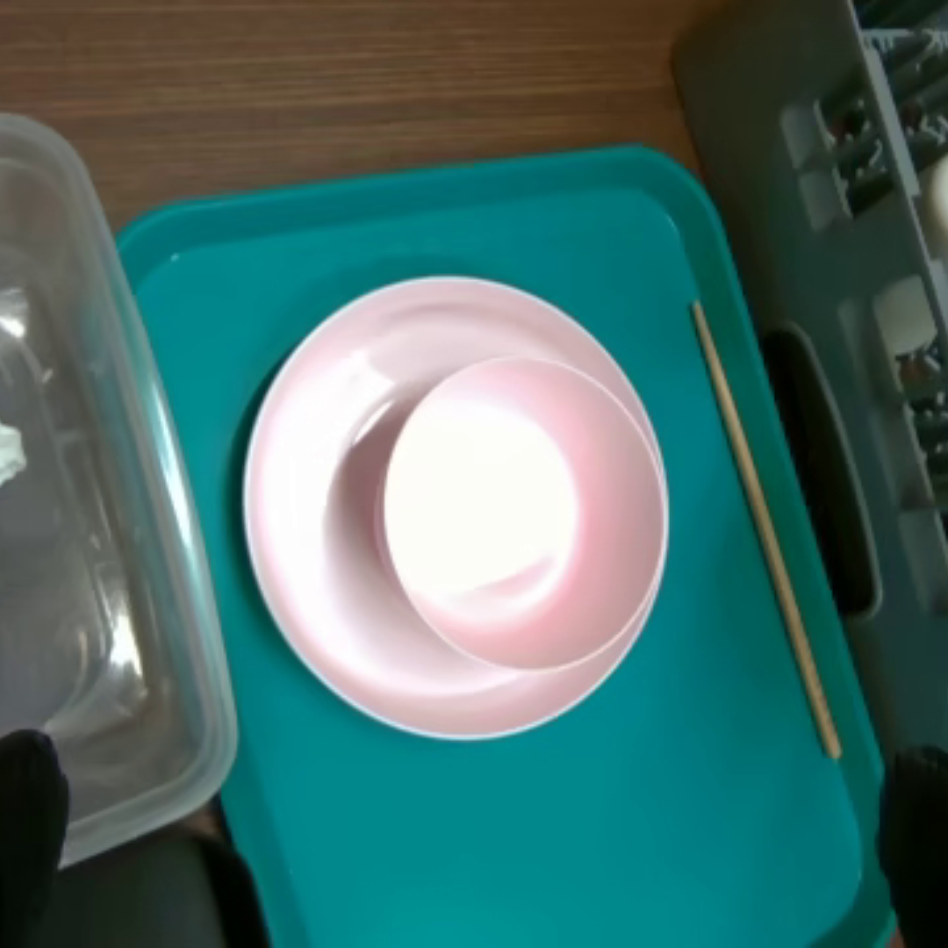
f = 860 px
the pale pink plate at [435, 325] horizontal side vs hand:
left
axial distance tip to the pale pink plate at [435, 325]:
28 cm
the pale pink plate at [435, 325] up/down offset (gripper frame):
3 cm down
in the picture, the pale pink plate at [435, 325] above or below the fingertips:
above
